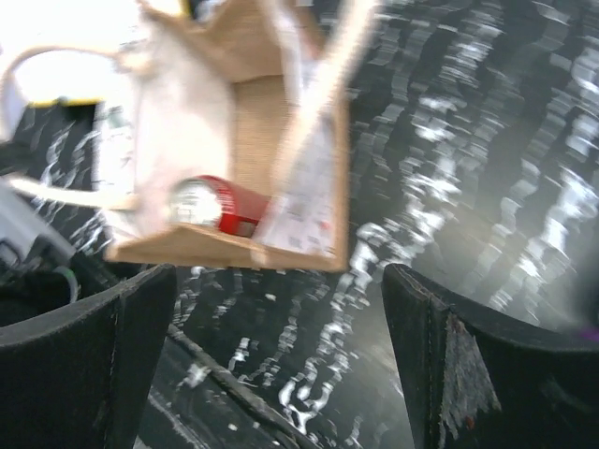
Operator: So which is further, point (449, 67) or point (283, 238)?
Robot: The farther one is point (449, 67).
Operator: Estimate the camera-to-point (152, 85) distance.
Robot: 0.318m from the camera.
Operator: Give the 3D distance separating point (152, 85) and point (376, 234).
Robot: Roughly 0.243m.
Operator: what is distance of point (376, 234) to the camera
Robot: Its depth is about 0.353m.
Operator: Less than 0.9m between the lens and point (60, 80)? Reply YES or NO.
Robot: YES
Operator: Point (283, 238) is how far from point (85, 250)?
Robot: Somewhere around 0.360m.
